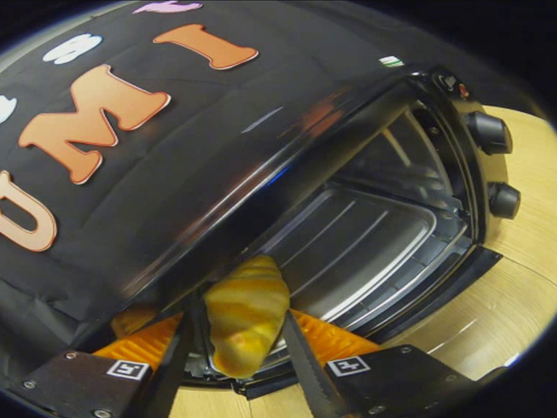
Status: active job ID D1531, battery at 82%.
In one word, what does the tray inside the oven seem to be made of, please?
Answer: Metal
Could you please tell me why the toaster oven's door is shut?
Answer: The toaster oven's door is actually open, not shut.
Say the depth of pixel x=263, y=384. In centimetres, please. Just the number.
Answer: 17.2
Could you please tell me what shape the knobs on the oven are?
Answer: The knobs are round.
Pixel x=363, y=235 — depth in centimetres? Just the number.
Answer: 18.5
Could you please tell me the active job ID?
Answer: The active job ID is D1531.
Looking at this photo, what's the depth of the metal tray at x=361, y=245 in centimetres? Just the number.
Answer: 17.9
